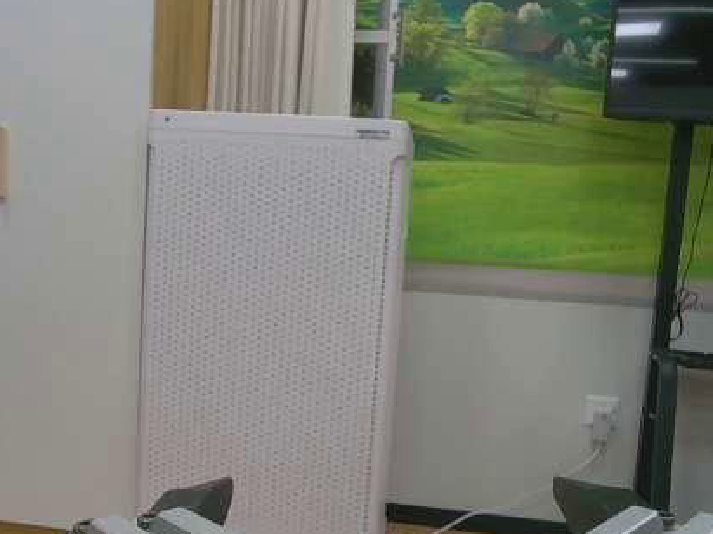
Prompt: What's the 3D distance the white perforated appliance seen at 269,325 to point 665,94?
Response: about 1.06 m

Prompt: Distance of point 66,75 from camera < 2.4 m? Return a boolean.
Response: true

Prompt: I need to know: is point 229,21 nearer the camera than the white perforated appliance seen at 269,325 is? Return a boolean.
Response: false

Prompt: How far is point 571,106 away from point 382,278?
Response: about 0.83 m

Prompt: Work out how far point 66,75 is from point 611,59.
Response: about 1.24 m

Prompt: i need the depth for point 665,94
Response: about 1.63 m

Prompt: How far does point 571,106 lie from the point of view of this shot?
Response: about 1.89 m

